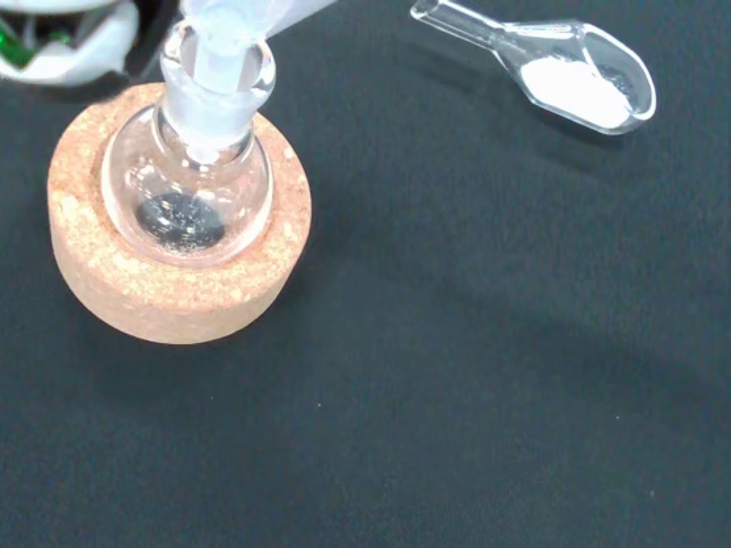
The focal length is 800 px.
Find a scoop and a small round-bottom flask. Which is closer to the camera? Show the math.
Scoop: pixel (573, 68), depth: about 32.9 cm
Small round-bottom flask: pixel (188, 187), depth: about 22.3 cm
Depths: 22.3 < 32.9
Answer: small round-bottom flask
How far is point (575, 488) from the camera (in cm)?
27.4
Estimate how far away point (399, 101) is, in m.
0.313
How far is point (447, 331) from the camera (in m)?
0.282
